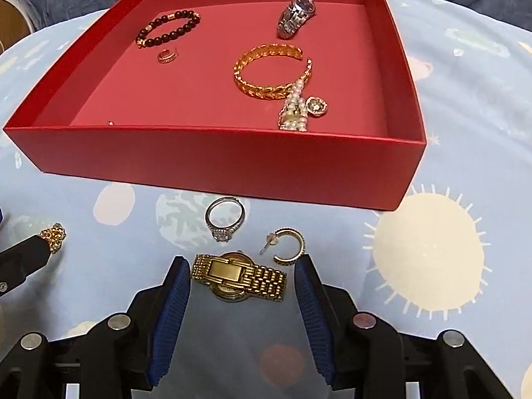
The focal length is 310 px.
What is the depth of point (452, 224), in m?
0.127
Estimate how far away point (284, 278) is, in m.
0.128
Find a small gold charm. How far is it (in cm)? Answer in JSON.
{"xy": [55, 235], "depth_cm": 16.5}
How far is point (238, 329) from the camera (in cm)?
12.2
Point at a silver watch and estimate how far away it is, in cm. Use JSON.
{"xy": [300, 9], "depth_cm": 24.8}
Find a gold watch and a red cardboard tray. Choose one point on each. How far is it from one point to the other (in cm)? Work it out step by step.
Gold watch: at (233, 276), depth ≈ 12.7 cm
Red cardboard tray: at (110, 113), depth ≈ 22.2 cm
Difference in the image plane ≈ 13.6 cm
Depth difference = 22.2 - 12.7 = 9.5 cm
Distance = √(difference in the image plane² + depth difference²) = √(13.6² + 9.5²) = 16.6 cm
